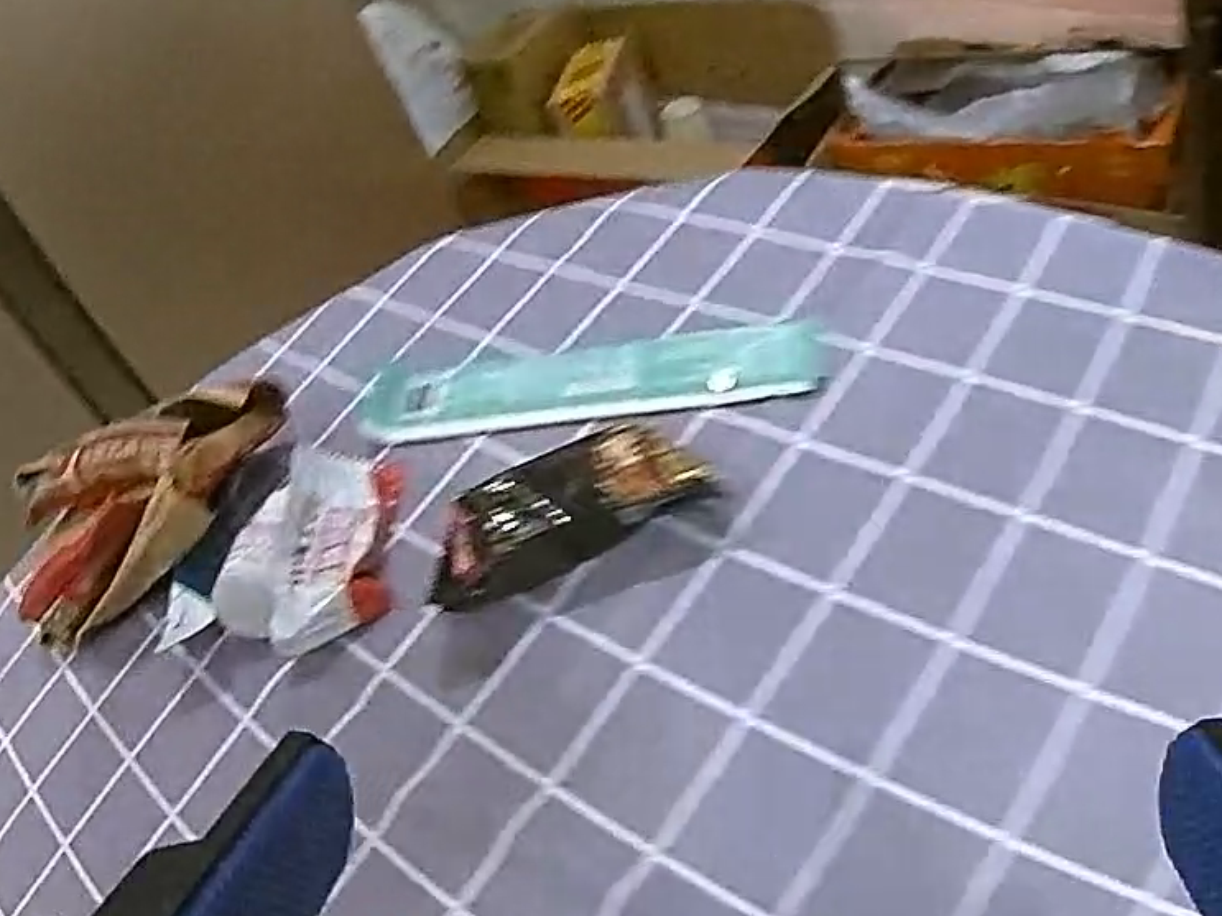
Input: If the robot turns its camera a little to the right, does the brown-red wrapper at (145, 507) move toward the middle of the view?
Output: No.
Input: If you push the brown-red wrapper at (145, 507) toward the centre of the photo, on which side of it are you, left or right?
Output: Left.
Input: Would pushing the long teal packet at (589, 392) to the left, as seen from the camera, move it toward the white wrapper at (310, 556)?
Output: Yes.
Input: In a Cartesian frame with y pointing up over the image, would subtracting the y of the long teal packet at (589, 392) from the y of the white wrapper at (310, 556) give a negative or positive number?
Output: Negative.
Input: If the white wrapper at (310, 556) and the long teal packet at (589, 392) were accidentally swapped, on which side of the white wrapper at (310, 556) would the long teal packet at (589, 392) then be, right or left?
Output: Left.
